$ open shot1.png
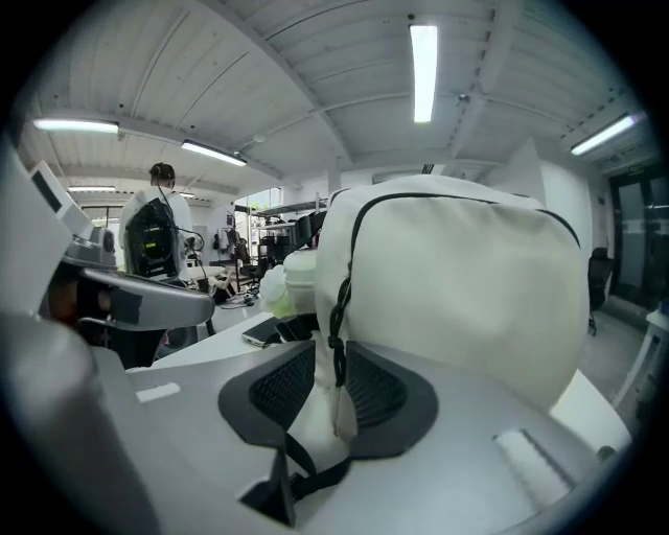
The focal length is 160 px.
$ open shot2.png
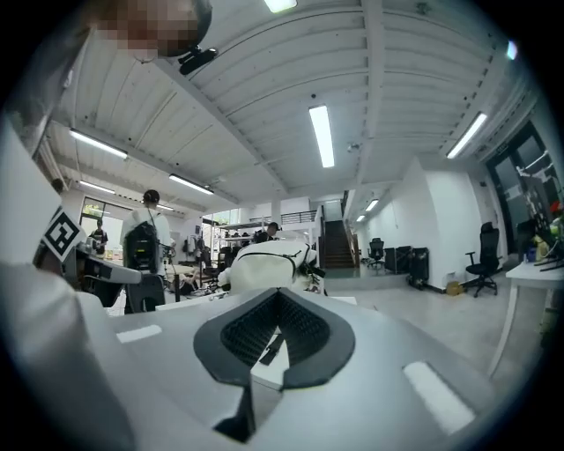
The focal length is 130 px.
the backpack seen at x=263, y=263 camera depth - 1.5 feet
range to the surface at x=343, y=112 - 4.7 feet
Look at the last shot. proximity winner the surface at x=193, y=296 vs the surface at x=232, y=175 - The surface at x=193, y=296
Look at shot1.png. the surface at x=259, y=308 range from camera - 7.5 feet
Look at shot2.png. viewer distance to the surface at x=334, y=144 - 6.9 feet
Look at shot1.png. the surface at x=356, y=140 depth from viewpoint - 7.7 feet
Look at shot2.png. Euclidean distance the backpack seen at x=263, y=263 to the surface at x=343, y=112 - 7.2 feet
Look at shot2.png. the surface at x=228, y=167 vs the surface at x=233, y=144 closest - The surface at x=233, y=144
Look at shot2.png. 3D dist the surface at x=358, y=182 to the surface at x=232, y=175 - 10.4 feet
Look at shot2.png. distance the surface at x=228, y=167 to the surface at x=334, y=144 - 7.4 feet
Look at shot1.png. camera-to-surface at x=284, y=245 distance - 9.4 feet
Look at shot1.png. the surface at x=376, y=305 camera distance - 0.3 feet
